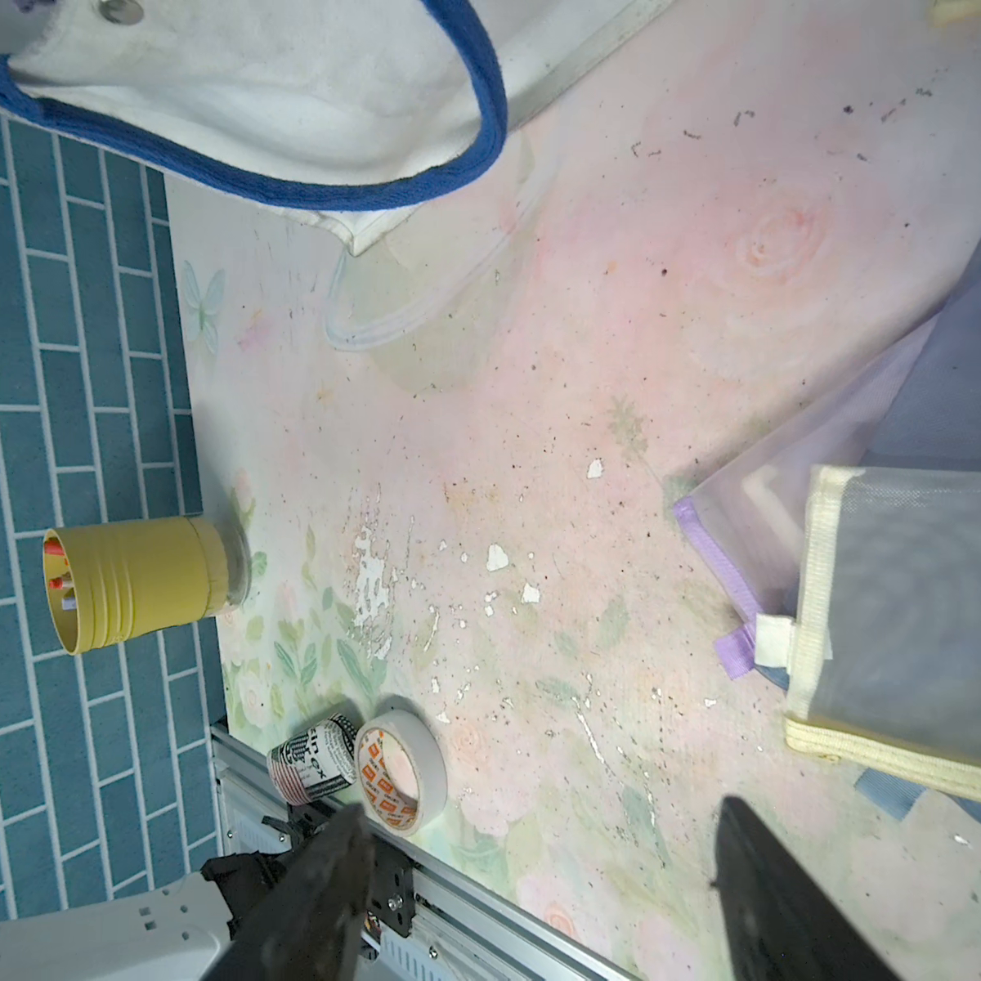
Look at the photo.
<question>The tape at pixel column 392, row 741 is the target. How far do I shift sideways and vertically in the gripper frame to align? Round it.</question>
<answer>Left by 0.11 metres, down by 0.27 metres</answer>
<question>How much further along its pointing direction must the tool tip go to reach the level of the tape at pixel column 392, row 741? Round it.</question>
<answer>~0.26 metres</answer>
